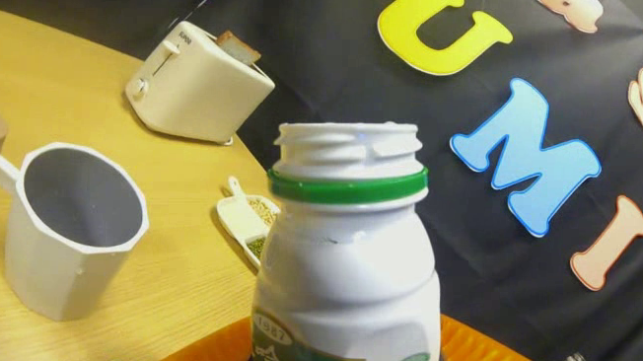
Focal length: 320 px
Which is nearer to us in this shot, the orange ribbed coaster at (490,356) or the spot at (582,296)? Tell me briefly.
Looks like the orange ribbed coaster at (490,356).

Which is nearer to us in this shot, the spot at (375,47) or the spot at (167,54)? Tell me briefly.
Looks like the spot at (167,54).

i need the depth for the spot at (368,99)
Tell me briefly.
0.769m, roughly.

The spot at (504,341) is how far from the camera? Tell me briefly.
0.614m.

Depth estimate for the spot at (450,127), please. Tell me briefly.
Estimated at 0.704m.

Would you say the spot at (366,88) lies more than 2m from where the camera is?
No

